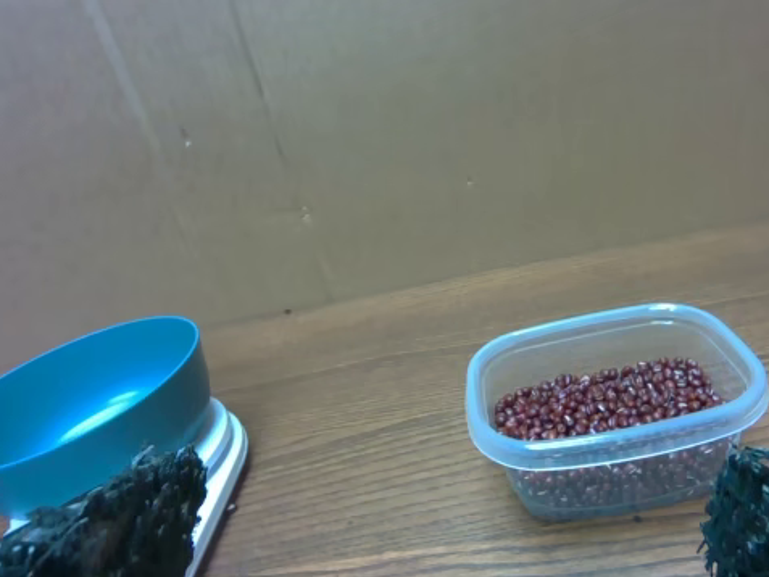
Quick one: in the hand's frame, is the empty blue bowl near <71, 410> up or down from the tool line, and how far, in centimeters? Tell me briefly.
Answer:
Shift 18.4 cm down.
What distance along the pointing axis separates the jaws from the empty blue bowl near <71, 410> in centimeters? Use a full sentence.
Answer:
The empty blue bowl near <71, 410> lies ahead of the gripper tips, along the gripper axis, by 25.5 cm.
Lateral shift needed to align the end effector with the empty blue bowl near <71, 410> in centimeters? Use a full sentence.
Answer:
The lateral offset of the empty blue bowl near <71, 410> from the gripper fingertips is 30.7 cm to the left.
